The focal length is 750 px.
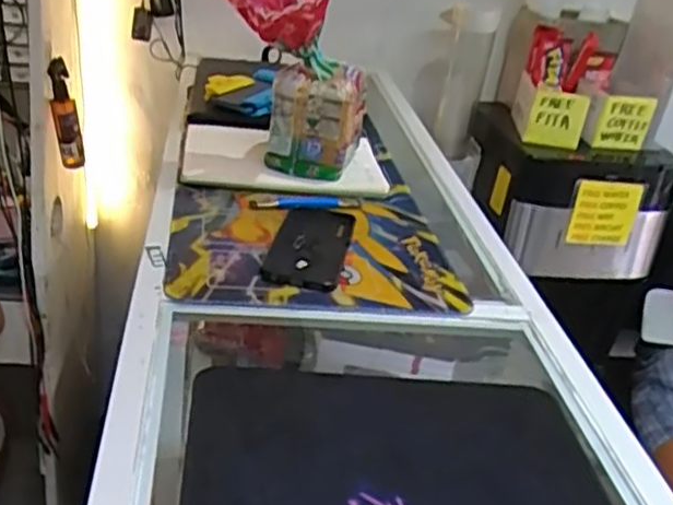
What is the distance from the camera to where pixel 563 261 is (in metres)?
1.378

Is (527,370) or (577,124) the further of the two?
(577,124)

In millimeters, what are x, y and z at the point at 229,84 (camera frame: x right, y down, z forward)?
(-156, -244, 1088)

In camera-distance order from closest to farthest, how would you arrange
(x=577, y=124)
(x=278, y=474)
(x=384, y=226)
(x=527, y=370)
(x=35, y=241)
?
(x=278, y=474) < (x=527, y=370) < (x=384, y=226) < (x=35, y=241) < (x=577, y=124)

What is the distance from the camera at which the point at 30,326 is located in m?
1.106

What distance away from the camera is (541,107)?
4.151 feet

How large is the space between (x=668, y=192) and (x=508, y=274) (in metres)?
0.724

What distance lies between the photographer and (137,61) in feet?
4.479

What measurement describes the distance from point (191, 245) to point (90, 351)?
0.711 metres

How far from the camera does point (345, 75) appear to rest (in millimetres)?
884

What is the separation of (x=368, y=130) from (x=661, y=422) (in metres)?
0.808

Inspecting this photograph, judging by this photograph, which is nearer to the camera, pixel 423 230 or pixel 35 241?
pixel 423 230

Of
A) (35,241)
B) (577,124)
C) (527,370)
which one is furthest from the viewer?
(577,124)

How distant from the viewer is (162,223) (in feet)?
2.578

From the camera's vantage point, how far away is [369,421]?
1.825 feet

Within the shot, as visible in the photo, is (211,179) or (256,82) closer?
(211,179)

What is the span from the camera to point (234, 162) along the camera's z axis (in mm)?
930

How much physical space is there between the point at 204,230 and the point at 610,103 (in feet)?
2.589

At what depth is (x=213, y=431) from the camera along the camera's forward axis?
20.60 inches

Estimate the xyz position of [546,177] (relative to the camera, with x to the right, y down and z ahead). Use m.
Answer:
(0.347, -0.124, 1.277)

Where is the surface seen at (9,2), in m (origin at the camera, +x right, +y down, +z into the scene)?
(-0.446, -0.340, 0.997)

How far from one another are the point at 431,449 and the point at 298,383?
116mm

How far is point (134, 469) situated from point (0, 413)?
94.6 cm
